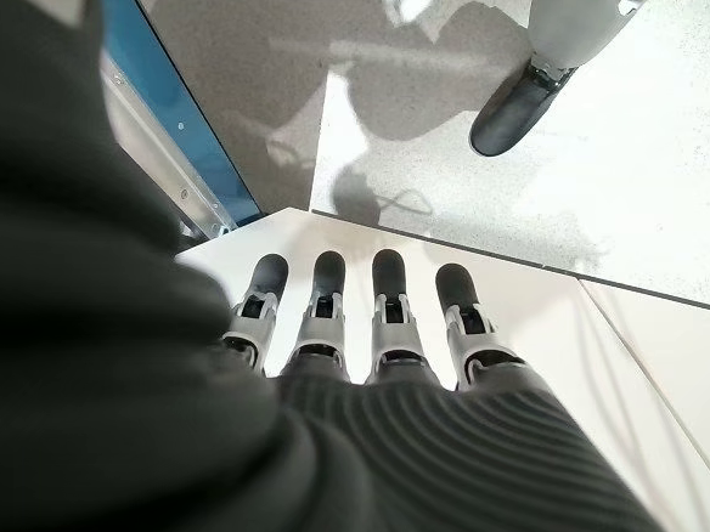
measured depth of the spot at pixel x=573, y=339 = 37.3 centimeters
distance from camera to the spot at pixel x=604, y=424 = 26.2 centimeters
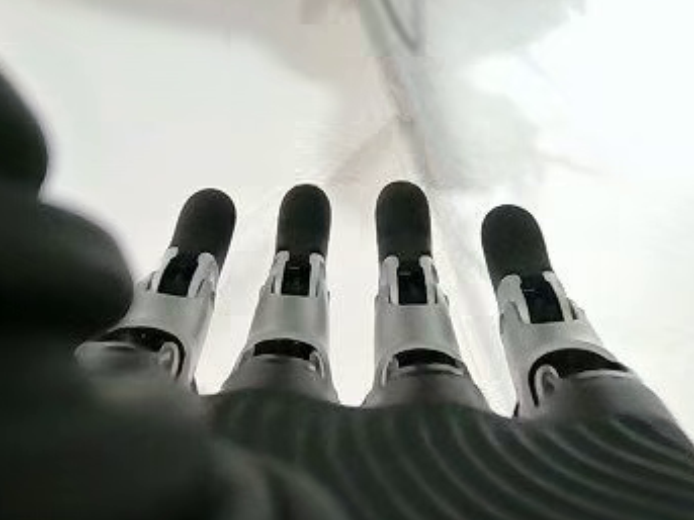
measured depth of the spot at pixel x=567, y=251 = 59.5 centimeters
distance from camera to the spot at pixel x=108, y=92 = 25.9 centimeters
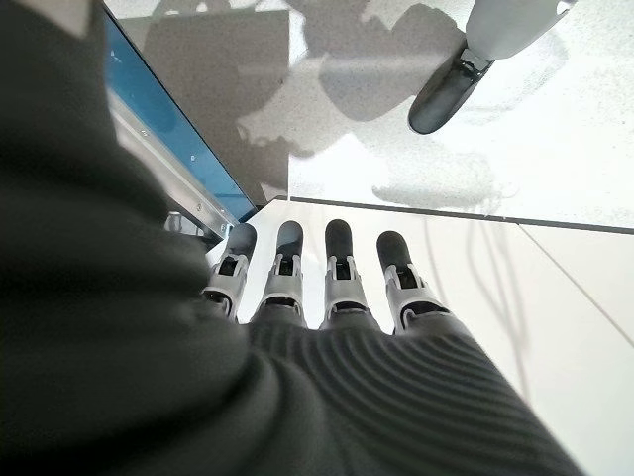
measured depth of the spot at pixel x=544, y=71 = 47.1 centimeters
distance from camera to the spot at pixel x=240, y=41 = 54.9 centimeters
